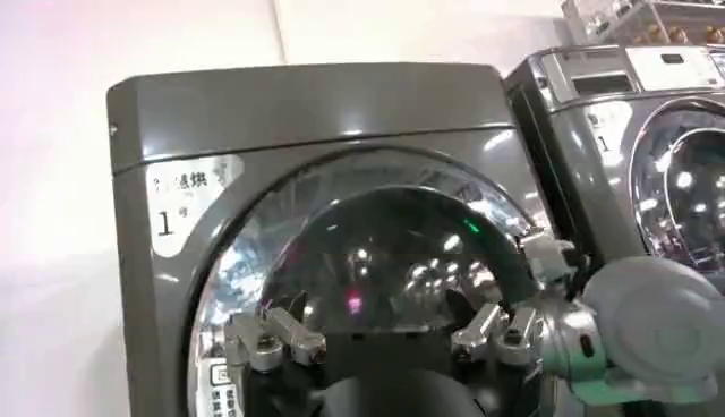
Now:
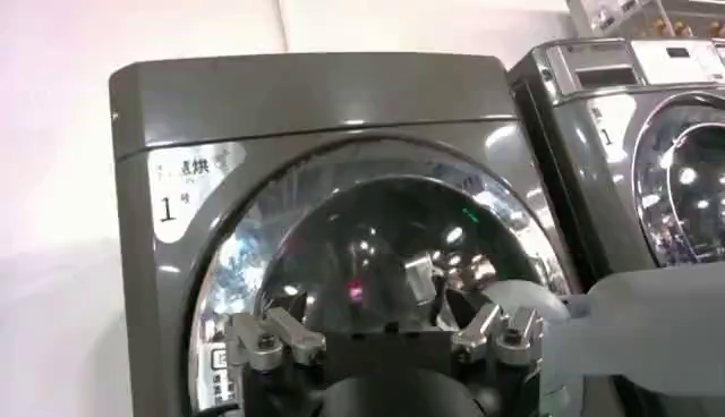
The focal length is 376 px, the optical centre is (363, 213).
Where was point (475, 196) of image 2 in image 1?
[471, 204]
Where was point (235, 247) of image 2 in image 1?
[233, 259]
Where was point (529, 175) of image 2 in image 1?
[526, 182]
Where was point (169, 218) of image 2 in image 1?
[167, 232]
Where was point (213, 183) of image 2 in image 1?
[212, 195]
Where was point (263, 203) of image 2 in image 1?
[262, 214]
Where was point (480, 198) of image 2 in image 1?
[477, 206]
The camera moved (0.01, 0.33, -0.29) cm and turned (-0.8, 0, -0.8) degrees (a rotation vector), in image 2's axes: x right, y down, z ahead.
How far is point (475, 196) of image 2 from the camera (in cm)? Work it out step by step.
Same point in image 1: (471, 204)
Lens distortion: small
Without the rotation = (471, 204) rotated by (0.8, 0, 0.8) degrees = (471, 200)
Shift in x = 471 - 475 = -4 px, too small to triangulate
Depth by eye: about 21.9 cm
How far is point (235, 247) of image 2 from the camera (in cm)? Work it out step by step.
Same point in image 1: (233, 259)
Lens distortion: small
Without the rotation = (233, 259) rotated by (0.8, 0, 0.8) degrees = (233, 252)
Shift in y = 252 - 247 = 5 px, too small to triangulate
Depth by eye: about 18.4 cm
